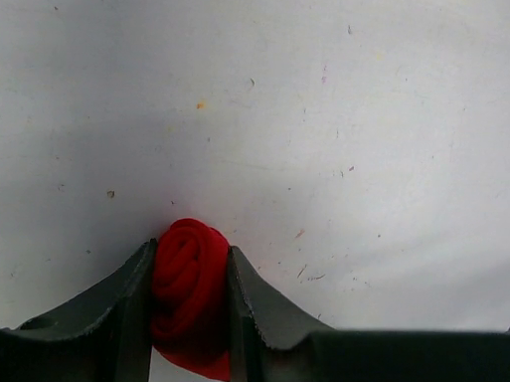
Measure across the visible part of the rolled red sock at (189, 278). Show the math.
Physical size ≈ 5.5 cm
Opposite edges: (189, 218), (189, 370)
Apparent size = 370 - 218 = 152 px
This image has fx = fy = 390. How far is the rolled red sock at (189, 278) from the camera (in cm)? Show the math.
Depth = focal length × physical size / apparent size = 390 × 5.5 / 152 = 14.1 cm
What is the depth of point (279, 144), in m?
0.162
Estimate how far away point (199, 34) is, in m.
0.123
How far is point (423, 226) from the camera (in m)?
0.265
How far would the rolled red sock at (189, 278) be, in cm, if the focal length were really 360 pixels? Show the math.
Depth = focal length × physical size / apparent size = 360 × 5.5 / 152 = 13.0 cm
